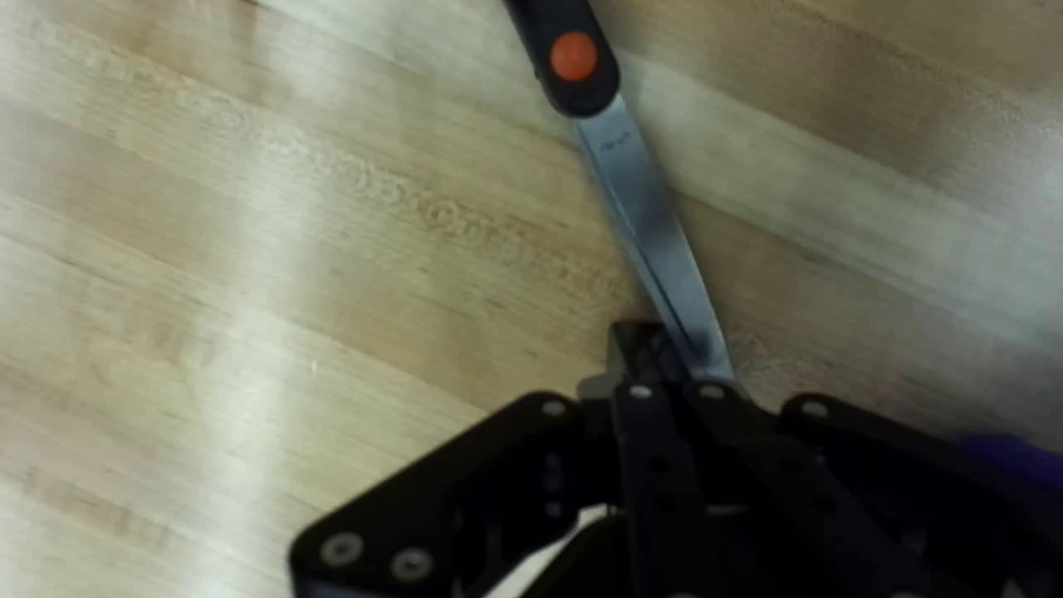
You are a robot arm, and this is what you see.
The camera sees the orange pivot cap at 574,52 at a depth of 0.145m.
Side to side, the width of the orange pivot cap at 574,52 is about 0.011m.
